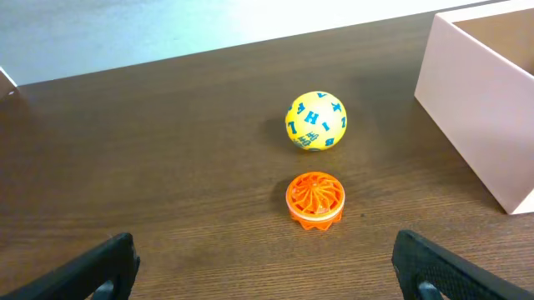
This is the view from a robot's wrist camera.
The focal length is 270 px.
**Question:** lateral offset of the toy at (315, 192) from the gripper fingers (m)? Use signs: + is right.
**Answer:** 0.043

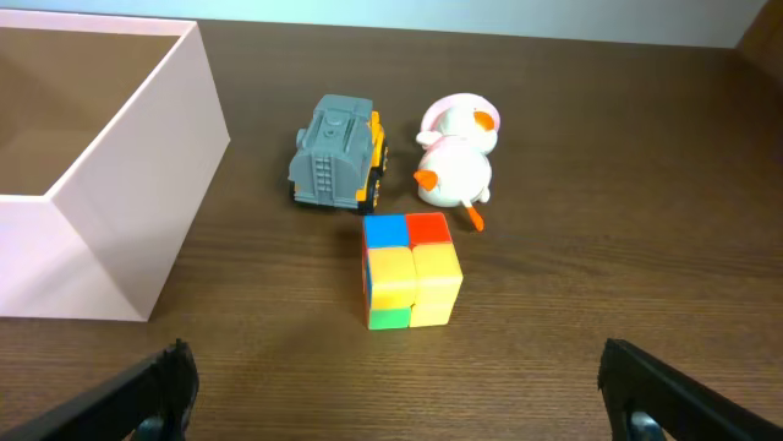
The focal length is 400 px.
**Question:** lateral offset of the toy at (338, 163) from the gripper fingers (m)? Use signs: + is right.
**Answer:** -0.033

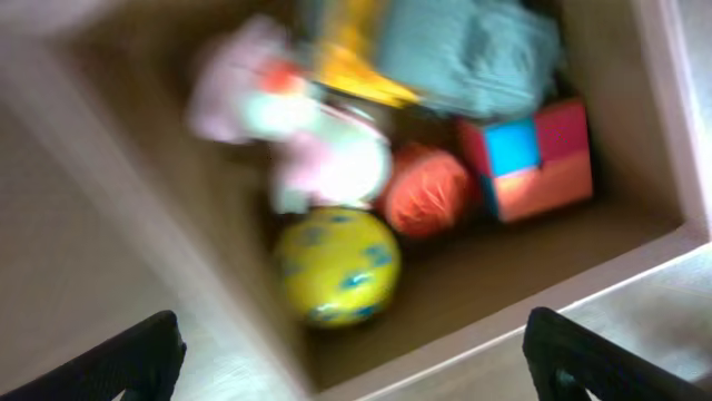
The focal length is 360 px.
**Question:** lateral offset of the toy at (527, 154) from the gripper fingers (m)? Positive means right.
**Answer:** 0.087

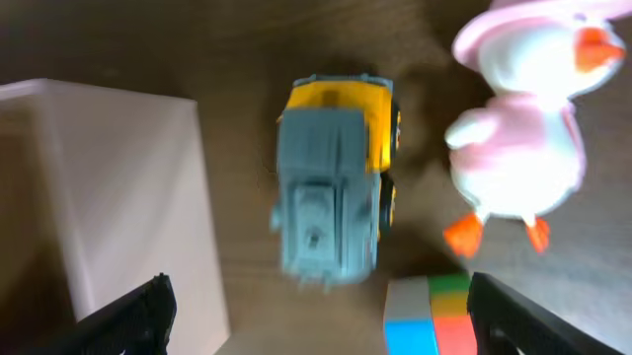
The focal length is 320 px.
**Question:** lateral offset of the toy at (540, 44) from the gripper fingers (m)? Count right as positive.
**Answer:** 0.091

